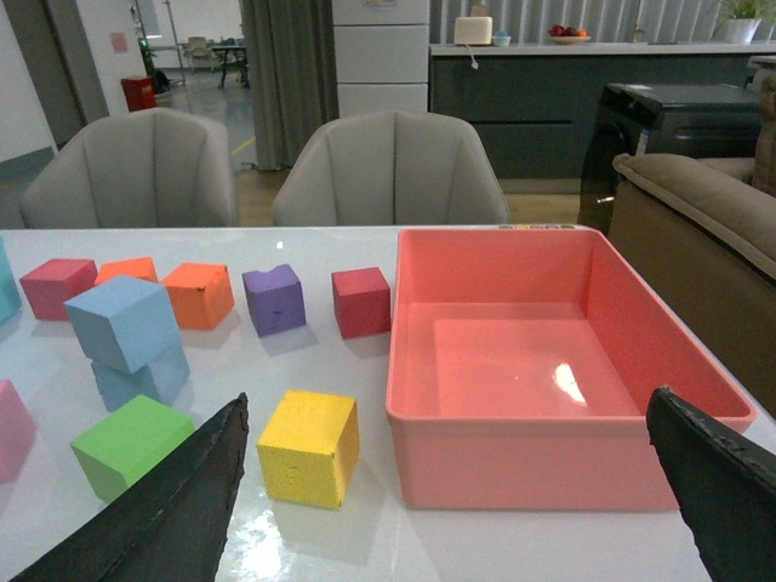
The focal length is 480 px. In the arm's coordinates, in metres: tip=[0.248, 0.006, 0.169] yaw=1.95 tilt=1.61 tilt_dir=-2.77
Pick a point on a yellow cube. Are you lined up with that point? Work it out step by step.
Yellow cube: pixel (308, 448)
Spot straight below the gripper: below the image
Gap right in the image ≈ -0.071 m
Gap up in the image ≈ 0.178 m
Image right, in the arm's axes = (cos(yaw), sin(yaw)) = (cos(1.95), sin(1.95)) = (-0.370, 0.929)
Image up, in the arm's axes = (-sin(yaw), cos(yaw)) = (-0.929, -0.370)
Move = gap right · image right + gap up · image up = -0.071 · (-0.370, 0.929) + 0.178 · (-0.929, -0.370) = (-0.139, -0.132) m
New position = tip + move = (0.248, 0.006) + (-0.139, -0.132) = (0.109, -0.126) m
Distance to move = √((-0.139)² + (-0.132)²) = 0.192 m
Lined up (within 0.02 m)? 0.192 ≥ 0.02, so no
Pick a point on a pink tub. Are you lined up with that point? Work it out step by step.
Pink tub: pixel (534, 450)
Spot straight below the gripper: below the image
Gap right in the image ≈ 0.086 m
Gap up in the image ≈ 0.164 m
Image right, in the arm's axes = (cos(yaw), sin(yaw)) = (cos(1.95), sin(1.95)) = (-0.370, 0.929)
Image up, in the arm's axes = (-sin(yaw), cos(yaw)) = (-0.929, -0.370)
Move = gap right · image right + gap up · image up = 0.086 · (-0.370, 0.929) + 0.164 · (-0.929, -0.370) = (-0.184, 0.019) m
New position = tip + move = (0.248, 0.006) + (-0.184, 0.019) = (0.064, 0.025) m
Distance to move = √((-0.184)² + 0.019²) = 0.185 m
Lined up (within 0.02 m)? 0.185 ≥ 0.02, so no
